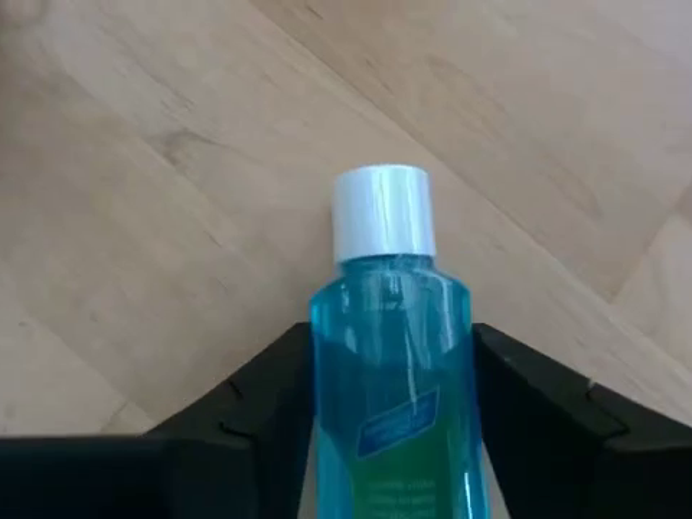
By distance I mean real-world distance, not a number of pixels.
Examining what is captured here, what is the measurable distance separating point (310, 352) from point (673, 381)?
8.8 centimetres

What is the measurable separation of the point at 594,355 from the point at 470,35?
83mm

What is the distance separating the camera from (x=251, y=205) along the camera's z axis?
0.337ft

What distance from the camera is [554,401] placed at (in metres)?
0.068

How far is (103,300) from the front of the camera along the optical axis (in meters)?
0.096

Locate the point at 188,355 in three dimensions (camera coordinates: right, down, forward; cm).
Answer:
(-3.3, 2.0, 9.7)

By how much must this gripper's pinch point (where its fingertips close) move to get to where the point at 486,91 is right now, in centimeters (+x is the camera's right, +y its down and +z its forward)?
(2.4, -6.0, 0.4)

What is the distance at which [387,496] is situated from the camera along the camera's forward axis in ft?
0.262

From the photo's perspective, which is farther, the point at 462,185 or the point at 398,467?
the point at 462,185

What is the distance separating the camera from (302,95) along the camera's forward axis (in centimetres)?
10.7

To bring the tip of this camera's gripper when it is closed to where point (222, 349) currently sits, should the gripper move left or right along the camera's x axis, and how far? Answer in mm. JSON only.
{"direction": "left", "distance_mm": 36}

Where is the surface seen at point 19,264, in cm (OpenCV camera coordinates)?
(-6.7, 0.1, 9.5)

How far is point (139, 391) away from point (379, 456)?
51 millimetres

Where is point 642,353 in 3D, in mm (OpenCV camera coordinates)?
(70, 22, 110)

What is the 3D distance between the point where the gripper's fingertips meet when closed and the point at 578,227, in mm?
53

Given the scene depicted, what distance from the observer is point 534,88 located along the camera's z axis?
0.115 meters

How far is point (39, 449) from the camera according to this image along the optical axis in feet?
0.113

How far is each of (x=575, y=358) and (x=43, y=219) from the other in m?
0.121

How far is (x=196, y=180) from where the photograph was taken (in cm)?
10.2

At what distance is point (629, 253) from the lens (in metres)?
0.113

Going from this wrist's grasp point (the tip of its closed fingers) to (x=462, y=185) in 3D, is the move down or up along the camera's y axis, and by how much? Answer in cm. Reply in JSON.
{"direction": "up", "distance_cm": 3.6}

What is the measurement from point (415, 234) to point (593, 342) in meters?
0.053

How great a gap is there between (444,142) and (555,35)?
4.3cm

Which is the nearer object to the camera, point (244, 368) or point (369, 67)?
point (244, 368)

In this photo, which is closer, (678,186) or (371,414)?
(371,414)
